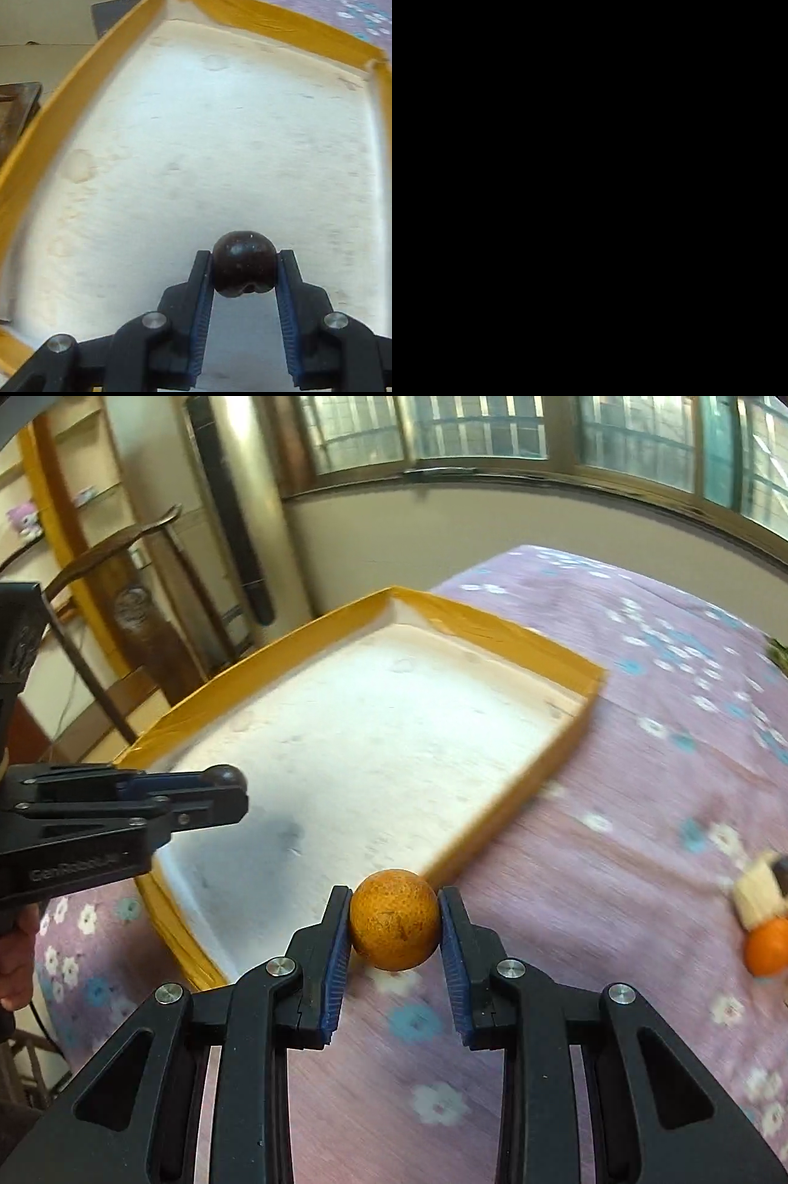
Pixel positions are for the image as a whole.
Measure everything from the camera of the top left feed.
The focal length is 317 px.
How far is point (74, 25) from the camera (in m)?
1.291
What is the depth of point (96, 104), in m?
0.204
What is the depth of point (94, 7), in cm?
79.5
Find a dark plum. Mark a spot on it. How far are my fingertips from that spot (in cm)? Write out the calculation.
Where the fingertips would meet: at (241, 260), depth ≈ 13.1 cm
Dark plum: at (244, 268), depth ≈ 10.9 cm
Forward = object depth − fingertip depth = 10.9 − 13.1 = -2.2 cm
Right of the fingertips ≈ 0.1 cm
Down from the fingertips ≈ -0.3 cm
Total distance = √(forward² + right² + down²) = √((-2.2)² + 0.1² + (-0.3)²) = 2.2 cm
